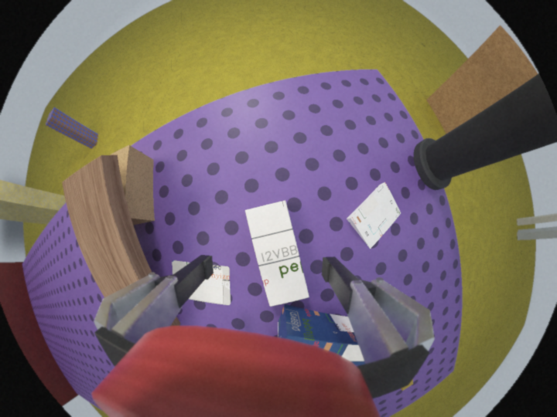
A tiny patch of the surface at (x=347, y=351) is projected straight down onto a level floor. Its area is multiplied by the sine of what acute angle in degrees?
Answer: 90
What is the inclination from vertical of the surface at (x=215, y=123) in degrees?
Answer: 90
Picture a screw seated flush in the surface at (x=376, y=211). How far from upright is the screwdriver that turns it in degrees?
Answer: 15
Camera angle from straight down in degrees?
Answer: 7
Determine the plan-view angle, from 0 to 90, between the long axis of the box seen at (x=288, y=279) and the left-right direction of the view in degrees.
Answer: 76
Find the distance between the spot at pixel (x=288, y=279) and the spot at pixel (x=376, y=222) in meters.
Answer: 0.136
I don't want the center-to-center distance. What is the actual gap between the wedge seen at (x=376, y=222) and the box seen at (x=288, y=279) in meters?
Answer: 0.073
